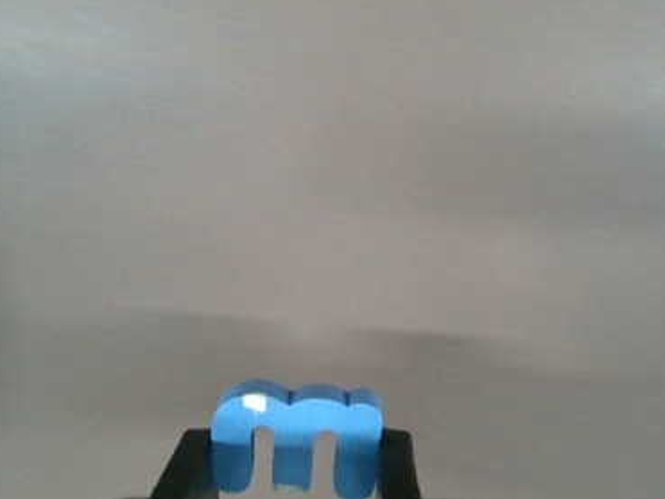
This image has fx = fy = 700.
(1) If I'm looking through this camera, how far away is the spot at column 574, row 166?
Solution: Around 20.1 cm.
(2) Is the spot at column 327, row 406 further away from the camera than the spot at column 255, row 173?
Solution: No.
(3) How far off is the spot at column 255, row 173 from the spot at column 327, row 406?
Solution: Around 8.6 cm.
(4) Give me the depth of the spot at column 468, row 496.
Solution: Around 22.3 cm.
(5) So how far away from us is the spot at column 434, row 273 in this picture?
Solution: Around 21.0 cm.
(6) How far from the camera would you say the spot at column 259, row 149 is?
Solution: Around 20.6 cm.
